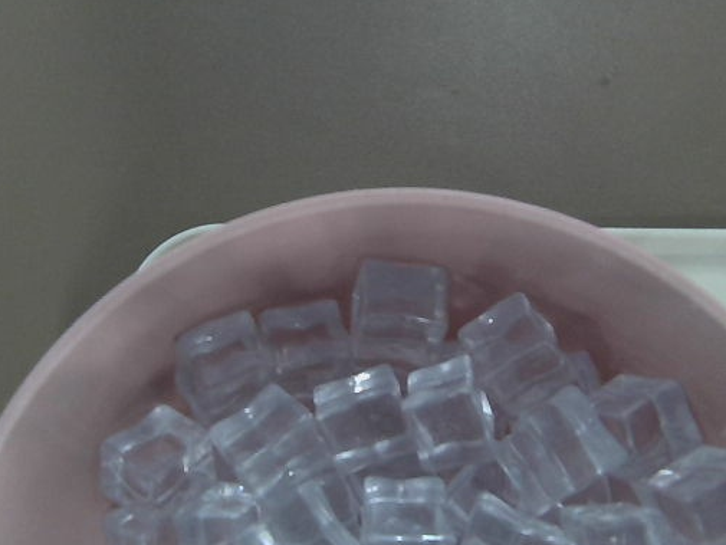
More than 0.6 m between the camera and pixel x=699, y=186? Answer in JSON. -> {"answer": false}
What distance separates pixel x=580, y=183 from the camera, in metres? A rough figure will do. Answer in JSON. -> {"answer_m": 0.24}
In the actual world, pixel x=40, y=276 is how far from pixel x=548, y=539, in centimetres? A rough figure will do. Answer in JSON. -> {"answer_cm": 20}
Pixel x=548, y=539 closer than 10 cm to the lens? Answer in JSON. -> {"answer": false}
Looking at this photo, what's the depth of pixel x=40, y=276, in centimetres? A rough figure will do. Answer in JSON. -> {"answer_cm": 25}
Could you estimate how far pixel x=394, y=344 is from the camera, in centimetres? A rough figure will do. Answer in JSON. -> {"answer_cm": 19}
